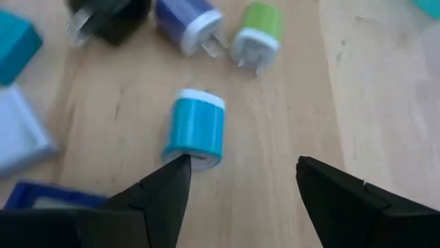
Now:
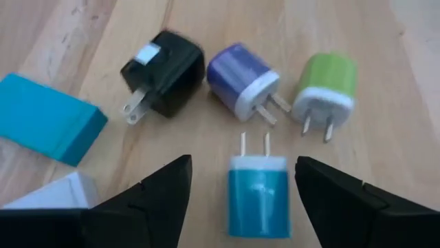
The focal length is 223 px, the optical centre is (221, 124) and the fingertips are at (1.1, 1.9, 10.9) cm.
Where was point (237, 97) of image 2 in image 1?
[183, 30]
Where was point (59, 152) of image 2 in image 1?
out of view
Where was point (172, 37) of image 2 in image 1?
out of view
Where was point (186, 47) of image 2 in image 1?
out of view
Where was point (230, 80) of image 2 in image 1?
[178, 13]
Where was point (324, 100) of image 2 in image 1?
[257, 41]
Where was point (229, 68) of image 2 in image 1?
[177, 2]
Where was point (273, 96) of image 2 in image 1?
[215, 33]
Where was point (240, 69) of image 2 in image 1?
[188, 4]
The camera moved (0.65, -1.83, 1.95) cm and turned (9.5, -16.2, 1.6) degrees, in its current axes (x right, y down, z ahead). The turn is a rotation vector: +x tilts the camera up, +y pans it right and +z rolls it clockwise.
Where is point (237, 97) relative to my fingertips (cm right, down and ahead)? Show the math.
Match in image 1: (183, 30)
Lens distortion: small
Without the rotation = (183, 30) rotated by (-9.5, 16.2, -1.6) degrees = (245, 72)
Parallax in y = 72 - 97 = -25 px
Pixels from centre = 72 - 124 = -52 px
Depth = (focal length × move down - pixels from centre × move ahead) / parallax = (223 × (-1.83) - (-52) × 1.95) / (-25) = (-408.09 - (-101.4)) / (-25) = -306.69 / (-25) = 12.3 cm
Right of the camera = (x - centre x) × depth / focal length = (237 - 221) × 12.3 / 223 = 0.9 cm
Down from the camera = (y - centre y) × depth / focal length = (97 - 124) × 12.3 / 223 = -1.5 cm
From the fingertips = (right, down, depth) - fingertips = (0.9, -1.5, 12.3) - (1.1, 1.9, 10.9) = (-0.2, -3.4, 1.4) cm
If I closed now, would that point be between the fingertips? no
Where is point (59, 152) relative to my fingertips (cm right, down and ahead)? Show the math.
Match in image 1: out of view, so can't triangulate
Estimated depth ≈ 11.3 cm
Right of the camera = (x - centre x) × depth / focal length = (59 - 221) × 11.3 / 223 = -8.2 cm
Down from the camera = (y - centre y) × depth / focal length = (152 - 124) × 11.3 / 223 = 1.4 cm
From the fingertips = (right, down, depth) - fingertips = (-8.2, 1.4, 11.3) - (1.1, 1.9, 10.9) = (-9.3, -0.5, 0.4) cm
If I closed now, would that point be between the fingertips? no
